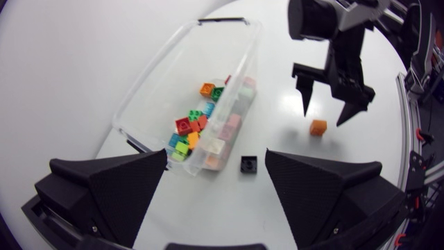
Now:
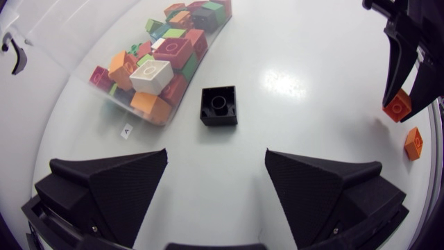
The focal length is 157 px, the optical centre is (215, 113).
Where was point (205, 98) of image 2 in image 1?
[242, 161]
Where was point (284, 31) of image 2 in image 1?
[290, 109]
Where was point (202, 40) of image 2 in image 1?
[240, 122]
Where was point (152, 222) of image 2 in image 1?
[211, 220]
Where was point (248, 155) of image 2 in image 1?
[261, 187]
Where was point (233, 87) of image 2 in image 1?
[256, 157]
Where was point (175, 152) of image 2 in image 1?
[226, 185]
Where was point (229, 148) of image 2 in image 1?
[252, 184]
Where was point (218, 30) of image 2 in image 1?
[248, 108]
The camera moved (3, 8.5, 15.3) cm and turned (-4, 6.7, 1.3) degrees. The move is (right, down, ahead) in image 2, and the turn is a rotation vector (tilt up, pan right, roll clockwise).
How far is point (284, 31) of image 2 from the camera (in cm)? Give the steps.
Same point in image 1: (290, 109)
Lens distortion: too large to triangulate
Estimated depth: about 19.5 cm
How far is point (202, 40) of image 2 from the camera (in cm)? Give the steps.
Same point in image 1: (240, 122)
Lens distortion: too large to triangulate
Estimated depth: about 17.9 cm
